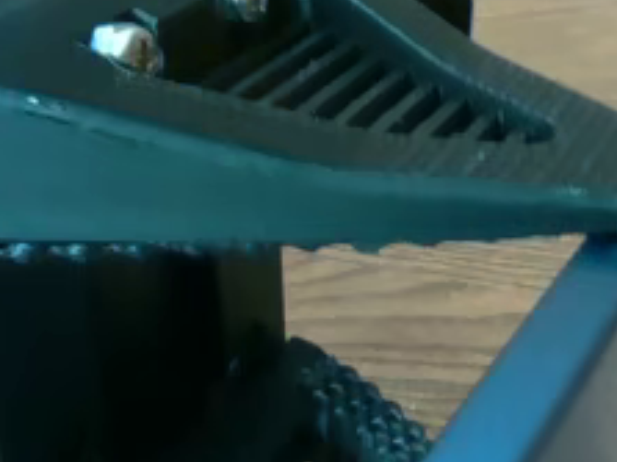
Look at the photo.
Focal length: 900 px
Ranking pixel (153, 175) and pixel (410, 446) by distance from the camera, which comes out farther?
Pixel (410, 446)
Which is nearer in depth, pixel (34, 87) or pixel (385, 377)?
Pixel (34, 87)
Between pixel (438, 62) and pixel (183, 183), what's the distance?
1.3 inches
